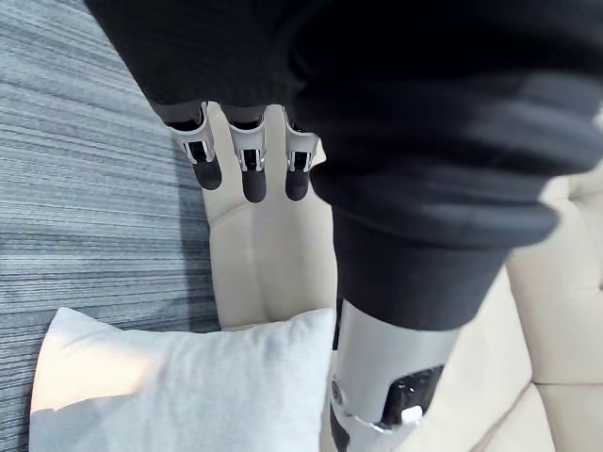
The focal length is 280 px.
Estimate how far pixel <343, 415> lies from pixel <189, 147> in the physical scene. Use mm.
About 129 mm
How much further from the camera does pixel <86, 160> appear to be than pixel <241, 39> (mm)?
About 442 mm
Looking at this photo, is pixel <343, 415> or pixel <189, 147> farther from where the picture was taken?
Pixel <189, 147>
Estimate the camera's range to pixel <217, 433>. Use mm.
About 272 mm
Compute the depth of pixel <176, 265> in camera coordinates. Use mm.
About 553 mm
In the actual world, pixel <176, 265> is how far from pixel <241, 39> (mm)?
About 557 mm
